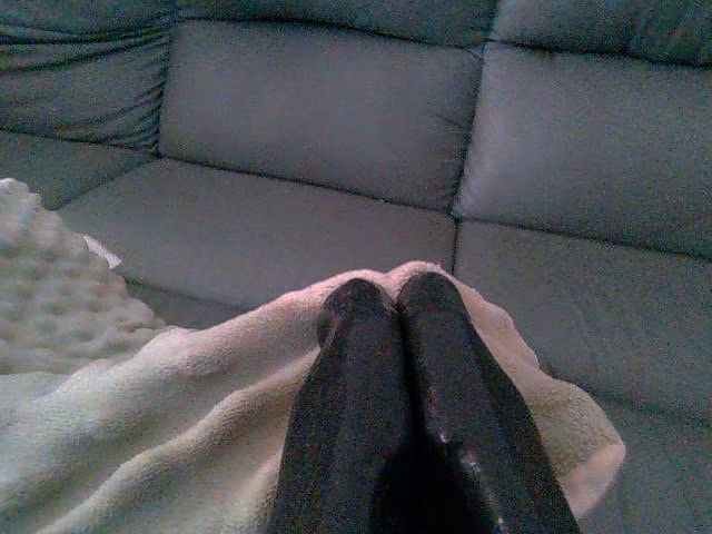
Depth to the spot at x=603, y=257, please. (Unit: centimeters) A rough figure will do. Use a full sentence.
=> The spot at x=603, y=257 appears at a camera distance of 65 centimetres.
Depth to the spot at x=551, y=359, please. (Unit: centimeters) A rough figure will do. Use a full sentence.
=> Seen from the camera, the spot at x=551, y=359 lies at a depth of 48 centimetres.
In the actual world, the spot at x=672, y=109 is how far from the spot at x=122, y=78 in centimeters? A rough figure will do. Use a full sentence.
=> Measured in 3D, the distance from the spot at x=672, y=109 to the spot at x=122, y=78 is 91 centimetres.
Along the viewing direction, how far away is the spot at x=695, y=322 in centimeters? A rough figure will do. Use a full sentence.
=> The spot at x=695, y=322 has a depth from the camera of 54 centimetres.
